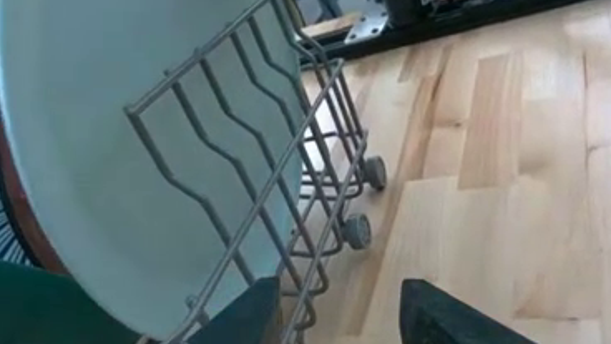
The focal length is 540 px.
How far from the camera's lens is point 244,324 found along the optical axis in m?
0.08

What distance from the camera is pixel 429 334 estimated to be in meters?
0.09

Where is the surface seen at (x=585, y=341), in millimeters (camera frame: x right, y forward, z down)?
(142, 270, 86)

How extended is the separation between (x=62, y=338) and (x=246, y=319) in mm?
192

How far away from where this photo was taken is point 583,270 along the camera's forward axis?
30.7 centimetres

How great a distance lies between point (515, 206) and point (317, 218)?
0.15 m

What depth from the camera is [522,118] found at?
1.483ft

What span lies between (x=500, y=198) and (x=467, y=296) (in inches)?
3.61

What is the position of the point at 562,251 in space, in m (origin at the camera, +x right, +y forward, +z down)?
(0.154, 0.323, 0.048)

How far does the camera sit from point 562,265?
315 mm

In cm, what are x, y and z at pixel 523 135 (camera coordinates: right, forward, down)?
(17.3, 43.4, -2.9)

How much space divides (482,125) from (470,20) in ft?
0.70

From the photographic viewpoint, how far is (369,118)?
1.816 feet

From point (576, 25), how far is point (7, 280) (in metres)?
0.55

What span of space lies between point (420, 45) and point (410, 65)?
1.86 inches

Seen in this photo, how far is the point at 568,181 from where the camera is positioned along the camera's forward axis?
0.37 metres

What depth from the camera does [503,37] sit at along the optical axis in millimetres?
587

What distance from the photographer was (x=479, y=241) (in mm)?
356
